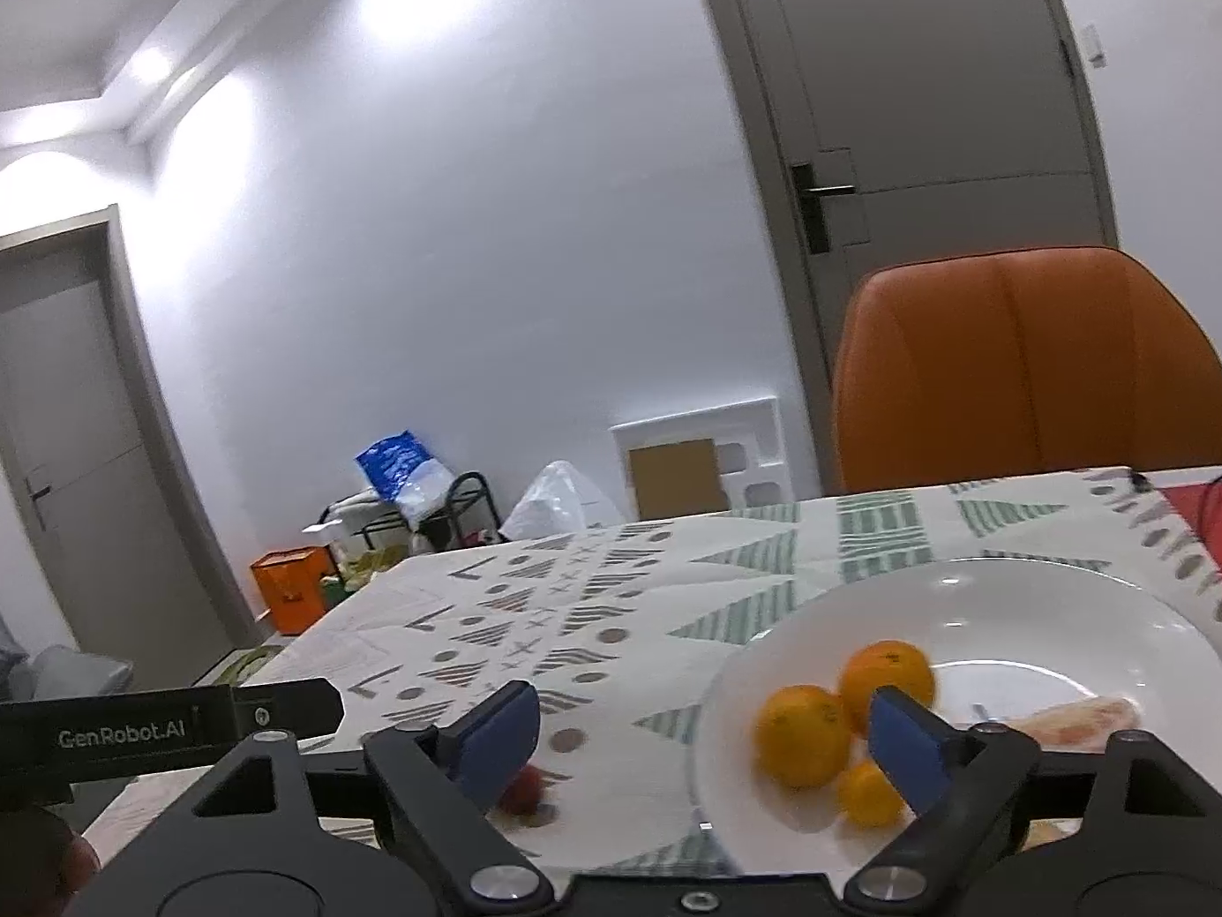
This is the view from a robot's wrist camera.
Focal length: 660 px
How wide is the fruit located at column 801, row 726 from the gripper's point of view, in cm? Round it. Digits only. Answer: 4
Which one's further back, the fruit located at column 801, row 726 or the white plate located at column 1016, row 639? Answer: white plate
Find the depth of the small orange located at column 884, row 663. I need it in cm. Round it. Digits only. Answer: 25
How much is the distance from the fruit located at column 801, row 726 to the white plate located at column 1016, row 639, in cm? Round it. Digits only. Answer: 12
